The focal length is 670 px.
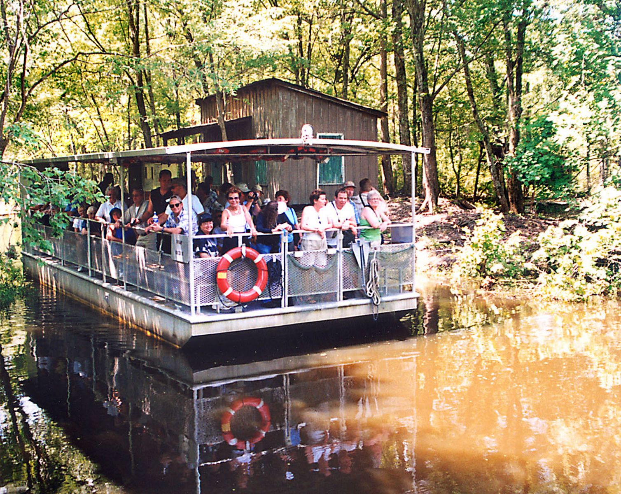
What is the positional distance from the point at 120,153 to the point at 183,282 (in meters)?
2.84

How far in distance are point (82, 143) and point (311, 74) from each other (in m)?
14.2

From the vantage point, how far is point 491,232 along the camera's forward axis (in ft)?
45.5

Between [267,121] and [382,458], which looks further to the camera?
[267,121]

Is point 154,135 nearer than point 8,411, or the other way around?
point 8,411

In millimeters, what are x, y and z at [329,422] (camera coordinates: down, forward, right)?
(1833, 6945, 200)

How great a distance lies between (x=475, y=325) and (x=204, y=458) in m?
6.04

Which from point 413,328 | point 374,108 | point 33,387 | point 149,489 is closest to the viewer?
point 149,489

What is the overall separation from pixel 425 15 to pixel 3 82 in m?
15.7

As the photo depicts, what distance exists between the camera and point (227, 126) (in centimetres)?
2070

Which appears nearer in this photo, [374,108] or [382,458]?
[382,458]

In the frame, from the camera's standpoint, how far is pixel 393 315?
434 inches

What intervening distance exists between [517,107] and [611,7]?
5645mm

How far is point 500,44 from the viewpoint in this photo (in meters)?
21.0

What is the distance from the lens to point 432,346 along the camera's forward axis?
31.7 ft

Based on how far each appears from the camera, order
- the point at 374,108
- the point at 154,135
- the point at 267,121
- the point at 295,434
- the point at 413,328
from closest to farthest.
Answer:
the point at 295,434, the point at 413,328, the point at 267,121, the point at 154,135, the point at 374,108

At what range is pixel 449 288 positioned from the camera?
14125 millimetres

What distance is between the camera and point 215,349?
969cm

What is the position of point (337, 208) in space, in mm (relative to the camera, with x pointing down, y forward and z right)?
(-583, 10180, 419)

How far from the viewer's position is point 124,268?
1104 cm

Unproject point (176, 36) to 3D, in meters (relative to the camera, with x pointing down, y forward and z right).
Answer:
(-7.65, 24.22, -4.86)

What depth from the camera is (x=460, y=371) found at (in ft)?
27.7

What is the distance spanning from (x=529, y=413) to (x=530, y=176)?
457 inches
